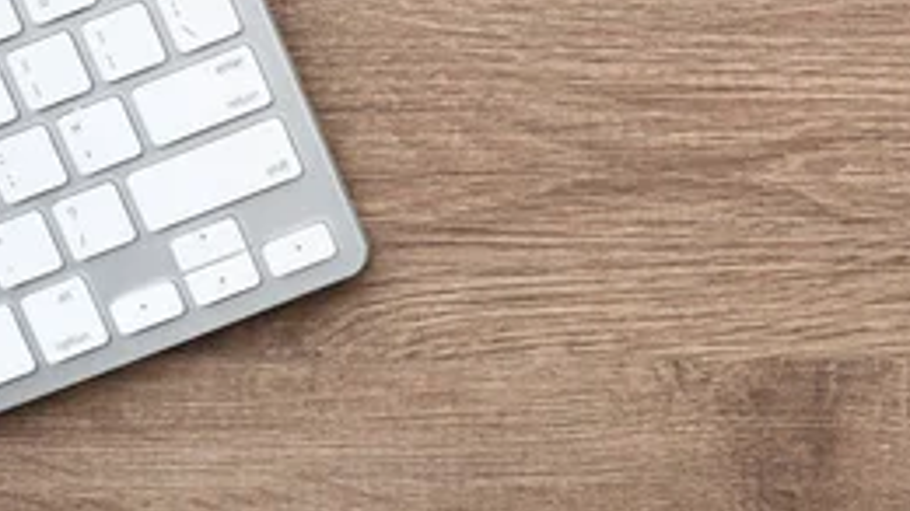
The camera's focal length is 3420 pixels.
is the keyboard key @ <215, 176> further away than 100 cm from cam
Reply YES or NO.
NO.
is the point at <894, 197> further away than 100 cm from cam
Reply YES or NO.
NO.
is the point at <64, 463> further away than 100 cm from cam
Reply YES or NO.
NO.
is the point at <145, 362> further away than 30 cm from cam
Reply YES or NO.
YES.
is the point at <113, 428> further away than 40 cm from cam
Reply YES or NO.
YES.
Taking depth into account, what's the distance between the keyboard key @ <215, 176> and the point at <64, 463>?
8 cm.
